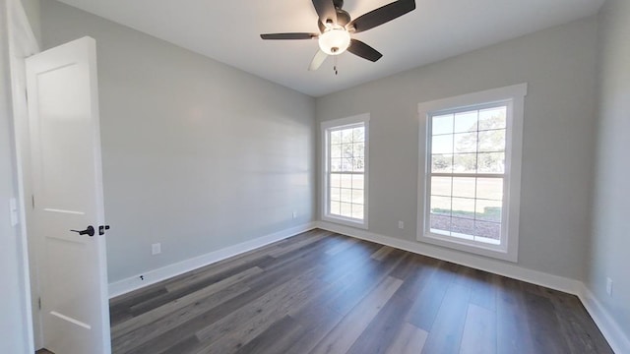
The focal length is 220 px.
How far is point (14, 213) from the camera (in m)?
1.020
